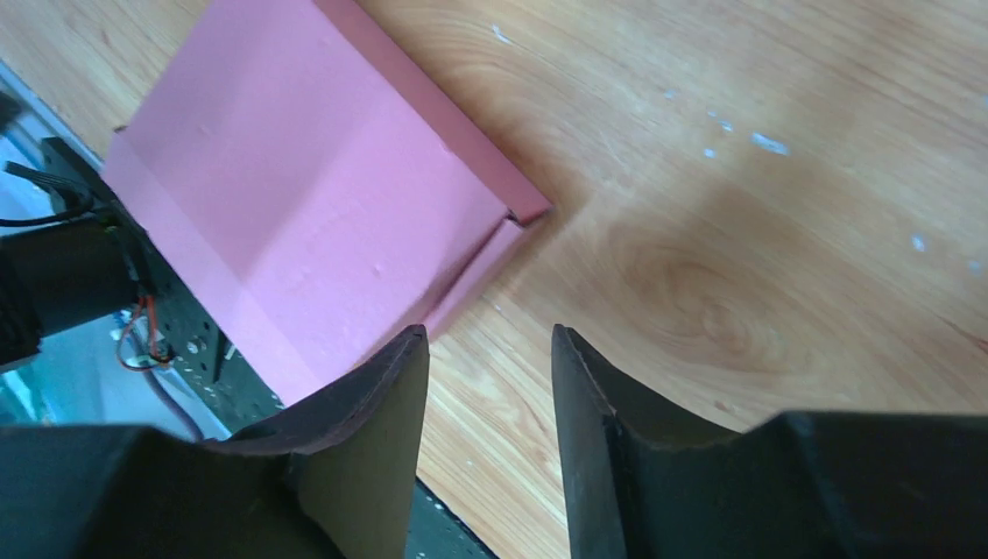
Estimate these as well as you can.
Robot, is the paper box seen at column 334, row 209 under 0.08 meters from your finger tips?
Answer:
Yes.
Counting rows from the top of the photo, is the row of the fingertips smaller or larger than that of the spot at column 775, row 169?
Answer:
Larger.
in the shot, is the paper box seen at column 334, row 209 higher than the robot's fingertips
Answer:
Yes.
